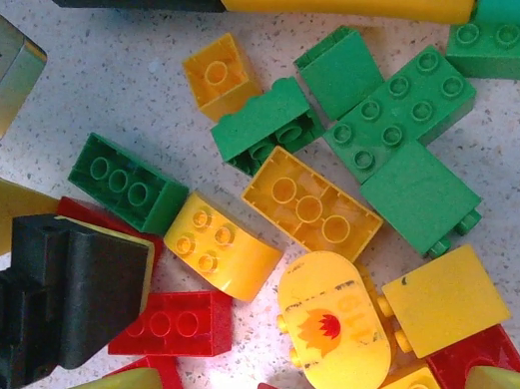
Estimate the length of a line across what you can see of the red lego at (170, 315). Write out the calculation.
Actual size ≈ 3.1 cm
Opposite edges: (170, 293), (170, 355)
Size in pixels = 355 − 293 = 62 px
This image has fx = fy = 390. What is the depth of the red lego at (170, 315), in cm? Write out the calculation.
Distance from the camera = focal length × actual size / size in pixels = 390 × 3.1 / 62 = 19.5 cm
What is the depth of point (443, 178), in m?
0.155
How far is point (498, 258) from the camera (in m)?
0.175
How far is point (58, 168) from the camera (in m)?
0.259
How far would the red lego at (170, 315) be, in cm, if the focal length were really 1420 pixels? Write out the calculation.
Distance from the camera = focal length × actual size / size in pixels = 1420 × 3.1 / 62 = 71.0 cm
